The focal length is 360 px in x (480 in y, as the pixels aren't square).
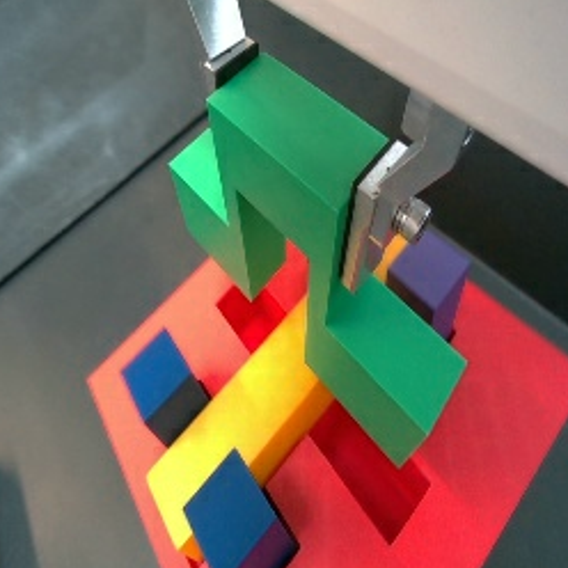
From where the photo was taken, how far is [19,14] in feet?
1.338

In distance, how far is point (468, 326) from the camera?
0.228 metres

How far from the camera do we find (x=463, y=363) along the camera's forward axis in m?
0.150

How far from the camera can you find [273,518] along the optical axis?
0.480ft

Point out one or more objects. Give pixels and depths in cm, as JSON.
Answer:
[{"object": "board", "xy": [479, 482], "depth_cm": 18.8}]

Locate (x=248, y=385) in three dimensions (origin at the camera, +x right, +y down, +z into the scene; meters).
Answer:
(-0.020, 0.044, 0.204)

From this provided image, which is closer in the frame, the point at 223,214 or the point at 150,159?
the point at 223,214

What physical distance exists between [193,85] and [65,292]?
0.256 metres

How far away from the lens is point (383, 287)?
16.7 centimetres

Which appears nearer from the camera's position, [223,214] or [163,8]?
[223,214]

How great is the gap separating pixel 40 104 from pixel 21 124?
28 mm

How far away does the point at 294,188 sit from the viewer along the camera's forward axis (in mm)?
124

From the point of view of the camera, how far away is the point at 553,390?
0.203 metres

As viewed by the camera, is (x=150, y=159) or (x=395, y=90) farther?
(x=150, y=159)

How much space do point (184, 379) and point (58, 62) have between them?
0.402 metres

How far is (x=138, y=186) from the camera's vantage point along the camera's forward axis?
43.7 cm

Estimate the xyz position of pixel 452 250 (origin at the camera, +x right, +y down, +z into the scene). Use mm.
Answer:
(89, -13, 191)

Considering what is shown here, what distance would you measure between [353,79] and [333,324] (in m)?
0.292
